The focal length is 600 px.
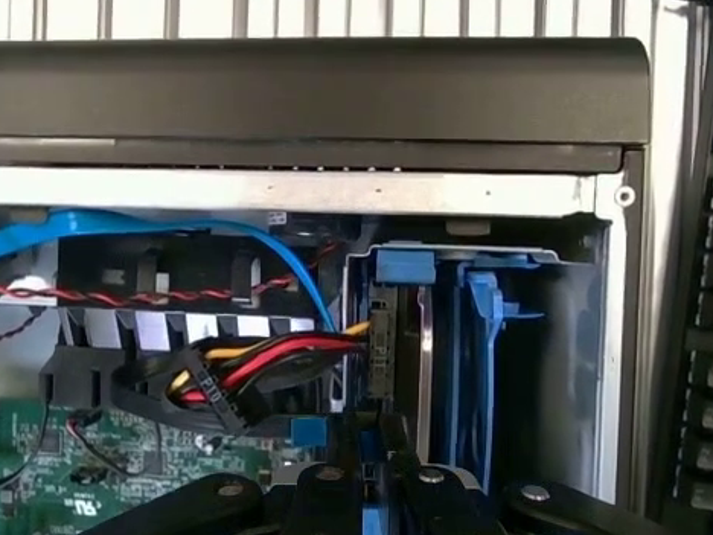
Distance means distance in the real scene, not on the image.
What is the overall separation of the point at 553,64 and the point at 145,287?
0.155 meters

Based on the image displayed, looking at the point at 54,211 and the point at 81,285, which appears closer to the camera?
the point at 54,211

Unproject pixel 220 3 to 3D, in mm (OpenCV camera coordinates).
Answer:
(-77, -149, 334)

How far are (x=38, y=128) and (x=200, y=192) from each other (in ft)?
0.160

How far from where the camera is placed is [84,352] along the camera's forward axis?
23.8 centimetres

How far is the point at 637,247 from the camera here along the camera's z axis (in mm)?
155

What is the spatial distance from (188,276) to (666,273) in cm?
24.8

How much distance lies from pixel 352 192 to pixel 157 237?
105 millimetres

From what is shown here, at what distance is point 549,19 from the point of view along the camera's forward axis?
0.328 metres

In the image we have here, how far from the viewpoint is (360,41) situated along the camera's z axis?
0.159 m

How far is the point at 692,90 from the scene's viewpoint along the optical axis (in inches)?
12.77

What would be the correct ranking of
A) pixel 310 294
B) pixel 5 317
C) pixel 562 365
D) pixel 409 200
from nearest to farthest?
pixel 409 200 → pixel 562 365 → pixel 310 294 → pixel 5 317

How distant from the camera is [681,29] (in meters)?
0.323

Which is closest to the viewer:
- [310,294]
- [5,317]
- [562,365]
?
[562,365]

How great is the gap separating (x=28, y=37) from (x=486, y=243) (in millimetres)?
310

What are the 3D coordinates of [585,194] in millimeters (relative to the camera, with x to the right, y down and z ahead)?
(58, -18, 154)

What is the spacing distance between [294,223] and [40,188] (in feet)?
0.240

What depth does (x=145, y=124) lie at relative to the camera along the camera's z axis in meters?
0.157

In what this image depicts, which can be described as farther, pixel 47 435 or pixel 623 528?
pixel 47 435

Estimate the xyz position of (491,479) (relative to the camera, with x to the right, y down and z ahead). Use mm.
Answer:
(45, 71, 204)

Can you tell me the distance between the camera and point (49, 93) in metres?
0.159

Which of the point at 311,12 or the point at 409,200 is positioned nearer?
the point at 409,200

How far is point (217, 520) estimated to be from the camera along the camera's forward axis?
90mm
